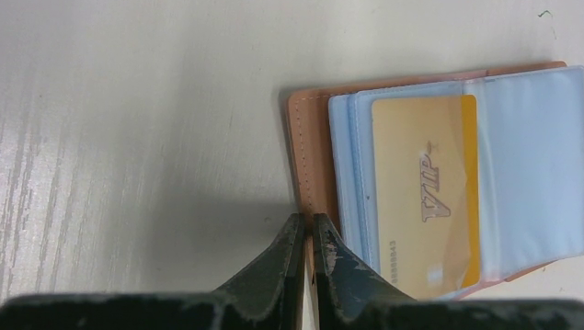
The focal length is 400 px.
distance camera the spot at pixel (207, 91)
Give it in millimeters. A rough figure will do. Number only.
138
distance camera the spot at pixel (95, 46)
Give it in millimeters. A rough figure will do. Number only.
125
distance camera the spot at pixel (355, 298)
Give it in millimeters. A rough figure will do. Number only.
73
